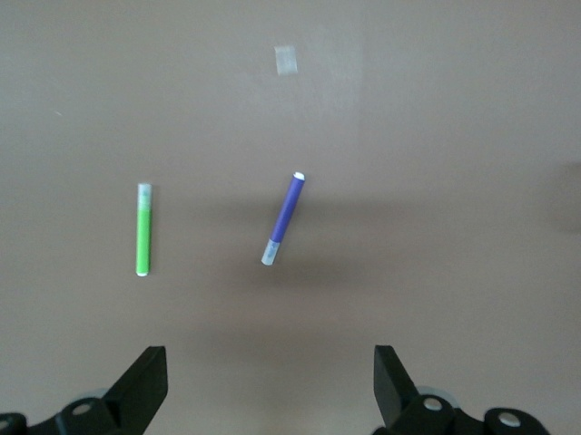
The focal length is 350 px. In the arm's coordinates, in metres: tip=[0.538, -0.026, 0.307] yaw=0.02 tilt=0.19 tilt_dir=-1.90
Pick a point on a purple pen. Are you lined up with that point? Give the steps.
Purple pen: at (295, 186)
Going straight down, the gripper lands at: (300, 205)
Offset right in the picture ≈ -0.006 m
Offset up in the picture ≈ 0.027 m
Picture right, in the arm's axes = (cos(yaw), sin(yaw)) = (cos(0.02), sin(0.02)) = (1.000, 0.020)
Picture up, in the arm's axes = (-sin(yaw), cos(yaw)) = (-0.020, 1.000)
Move = offset right · picture right + offset up · picture up = -0.006 · (1.000, 0.020) + 0.027 · (-0.020, 1.000) = (-0.007, 0.027) m
Target = tip + move = (0.538, -0.026) + (-0.007, 0.027) = (0.531, 0.001) m
Length of the move = √((-0.007)² + 0.027²) = 0.028 m
Lined up (within 0.02 m)? 0.028 ≥ 0.02, so no
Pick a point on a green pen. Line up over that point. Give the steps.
Green pen: at (143, 189)
Going straight down, the gripper lands at: (300, 205)
Offset right in the picture ≈ -0.210 m
Offset up in the picture ≈ 0.024 m
Picture right, in the arm's axes = (cos(yaw), sin(yaw)) = (cos(0.02), sin(0.02)) = (1.000, 0.020)
Picture up, in the arm's axes = (-sin(yaw), cos(yaw)) = (-0.020, 1.000)
Move = offset right · picture right + offset up · picture up = -0.210 · (1.000, 0.020) + 0.024 · (-0.020, 1.000) = (-0.210, 0.020) m
Target = tip + move = (0.538, -0.026) + (-0.210, 0.020) = (0.328, -0.006) m
Length of the move = √((-0.210)² + 0.020²) = 0.211 m
Lined up to begin with (within 0.02 m)? 0.211 ≥ 0.02, so no
